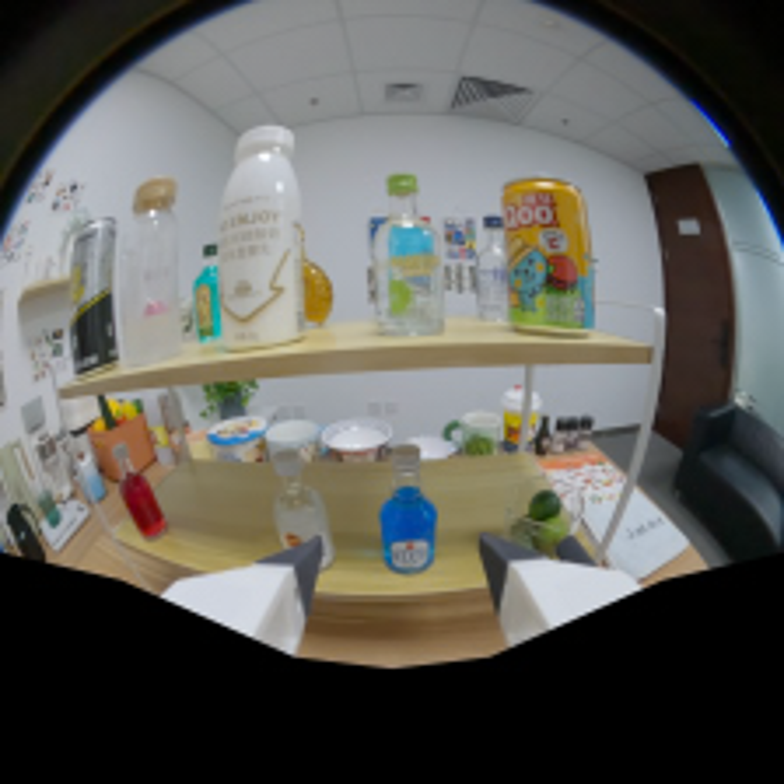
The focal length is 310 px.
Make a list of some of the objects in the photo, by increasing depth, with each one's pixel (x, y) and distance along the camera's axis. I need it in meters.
1. white plastic bottle: [260, 204], 0.130 m
2. yellow beverage can: [551, 281], 0.137 m
3. clear bottle with green cap: [407, 253], 0.146 m
4. green lime: [400, 295], 0.151 m
5. green lime: [554, 530], 0.170 m
6. clear glass bottle: [299, 509], 0.186 m
7. blue liquid bottle: [407, 519], 0.189 m
8. green lime: [544, 505], 0.198 m
9. clear glass bottle: [491, 281], 0.235 m
10. teal liquid bottle: [204, 292], 0.243 m

